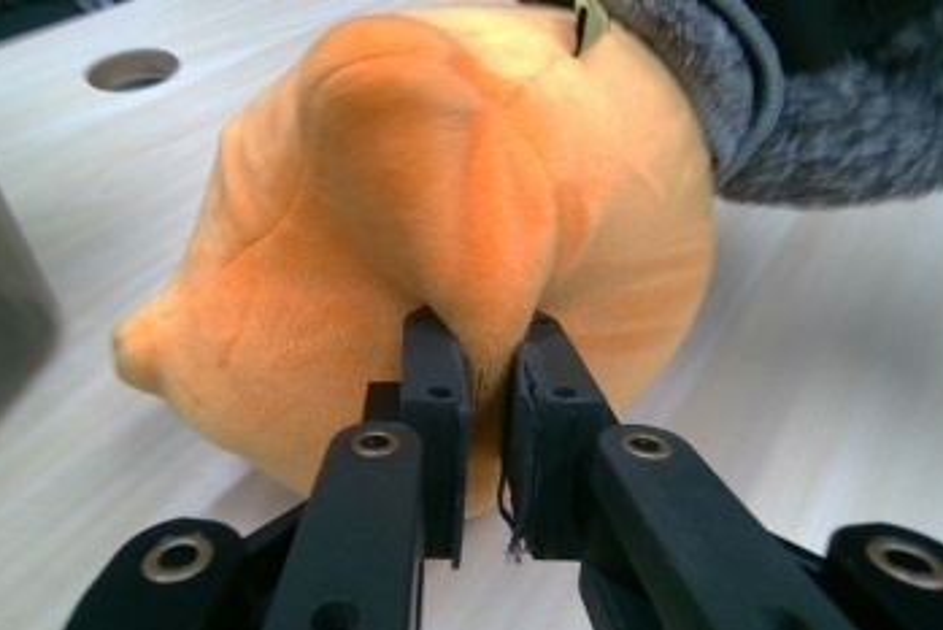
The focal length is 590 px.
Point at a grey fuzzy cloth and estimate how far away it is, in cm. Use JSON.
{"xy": [871, 128], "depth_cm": 13.7}
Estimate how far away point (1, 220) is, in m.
0.167
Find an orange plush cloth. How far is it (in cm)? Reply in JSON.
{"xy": [460, 171], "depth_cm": 9.2}
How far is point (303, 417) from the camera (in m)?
0.107
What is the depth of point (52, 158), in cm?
27.1
